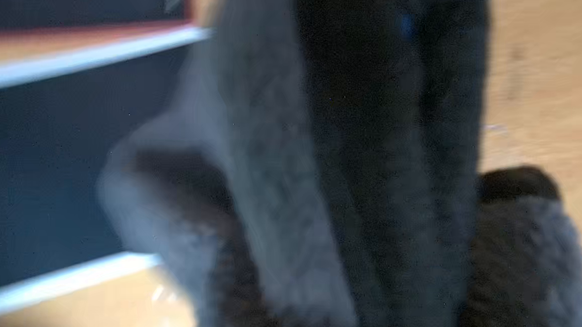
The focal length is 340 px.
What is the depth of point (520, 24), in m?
0.286
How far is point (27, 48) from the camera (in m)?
0.248
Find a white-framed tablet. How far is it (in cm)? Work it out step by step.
Position in the image: (26, 124)
Edge pixels: (61, 54), (102, 281)
Span in the image = sqrt((102 - 61)**2 + (281 - 54)**2) = 231 px
Physical span ~ 15.8 cm
Depth = focal length * physical span / span in the image = 340 * 15.8 / 231 = 23.3 cm
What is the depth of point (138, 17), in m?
0.255
